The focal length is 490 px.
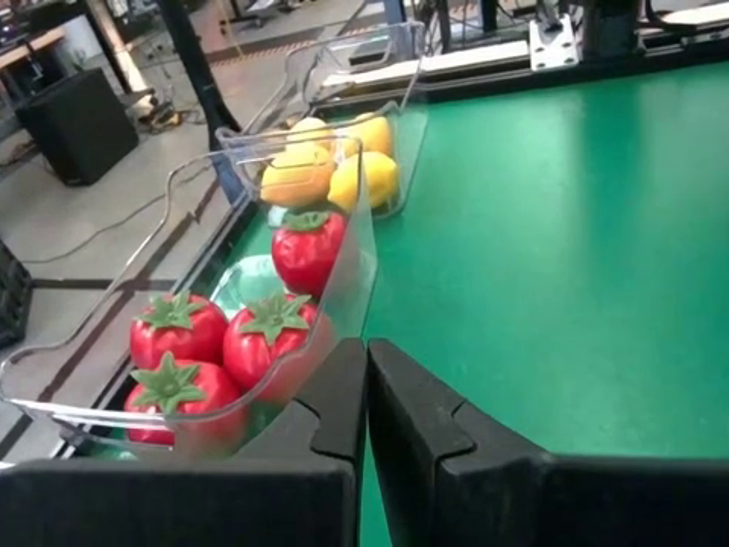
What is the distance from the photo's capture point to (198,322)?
1.033 ft

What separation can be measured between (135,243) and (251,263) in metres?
2.19

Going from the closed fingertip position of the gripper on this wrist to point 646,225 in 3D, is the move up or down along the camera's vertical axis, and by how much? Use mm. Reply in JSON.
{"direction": "up", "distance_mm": 55}

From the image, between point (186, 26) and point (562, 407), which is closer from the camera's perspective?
point (562, 407)

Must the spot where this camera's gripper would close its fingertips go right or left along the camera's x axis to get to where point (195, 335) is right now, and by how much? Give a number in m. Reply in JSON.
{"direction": "left", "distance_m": 0.110}

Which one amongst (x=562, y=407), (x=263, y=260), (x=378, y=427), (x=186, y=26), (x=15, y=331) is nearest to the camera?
(x=378, y=427)

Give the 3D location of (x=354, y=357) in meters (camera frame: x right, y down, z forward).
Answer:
(-0.002, 0.016, 0.092)

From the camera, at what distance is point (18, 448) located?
1511 mm

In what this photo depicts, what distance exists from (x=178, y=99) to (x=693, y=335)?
4.32 meters

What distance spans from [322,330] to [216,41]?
5.19 m

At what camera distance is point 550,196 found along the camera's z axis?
17.16 inches

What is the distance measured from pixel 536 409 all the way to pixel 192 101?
164.09 inches

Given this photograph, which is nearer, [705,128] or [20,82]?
[705,128]

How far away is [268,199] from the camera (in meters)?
0.49

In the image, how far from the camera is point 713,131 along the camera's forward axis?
1.477 feet

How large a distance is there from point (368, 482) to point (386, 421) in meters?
0.21

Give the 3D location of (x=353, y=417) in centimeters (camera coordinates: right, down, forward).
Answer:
(-0.2, 2.0, 6.9)

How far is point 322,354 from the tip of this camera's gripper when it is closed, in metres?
0.20

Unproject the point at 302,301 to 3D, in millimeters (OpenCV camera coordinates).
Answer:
(-39, 17, 302)

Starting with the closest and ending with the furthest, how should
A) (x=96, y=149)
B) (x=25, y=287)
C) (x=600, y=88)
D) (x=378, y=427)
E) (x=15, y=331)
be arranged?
(x=378, y=427) → (x=600, y=88) → (x=15, y=331) → (x=25, y=287) → (x=96, y=149)

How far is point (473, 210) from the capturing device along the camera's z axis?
44.7 centimetres

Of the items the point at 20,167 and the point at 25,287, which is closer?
the point at 25,287

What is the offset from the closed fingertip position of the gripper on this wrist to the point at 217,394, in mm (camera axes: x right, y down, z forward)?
(-84, 48, 162)

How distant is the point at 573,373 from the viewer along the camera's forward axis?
299 millimetres

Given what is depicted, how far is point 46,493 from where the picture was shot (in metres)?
0.03

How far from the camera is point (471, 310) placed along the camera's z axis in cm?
35.5

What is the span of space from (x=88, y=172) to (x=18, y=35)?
1126 mm
